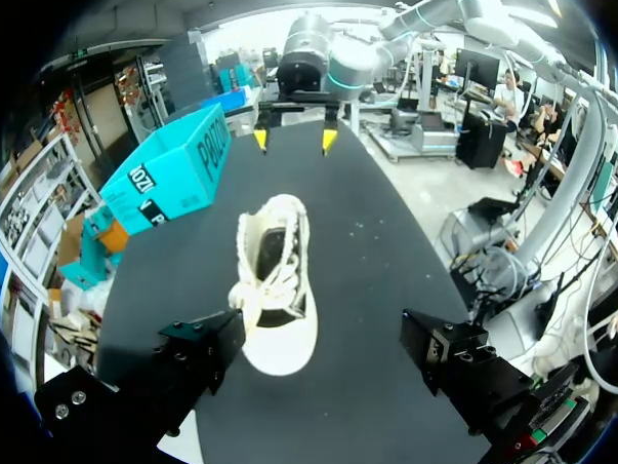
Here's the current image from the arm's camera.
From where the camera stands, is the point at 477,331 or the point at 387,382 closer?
point at 477,331

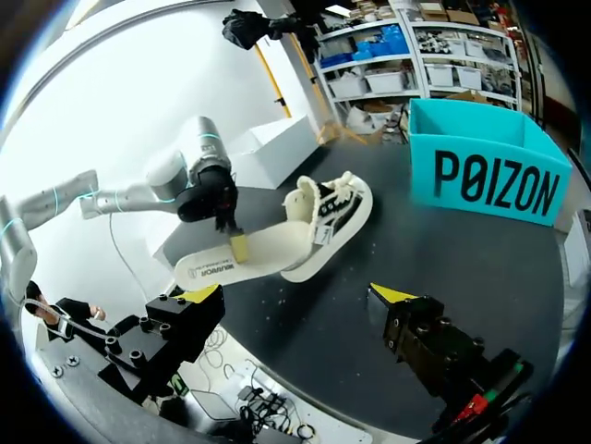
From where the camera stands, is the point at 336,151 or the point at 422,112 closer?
point at 422,112

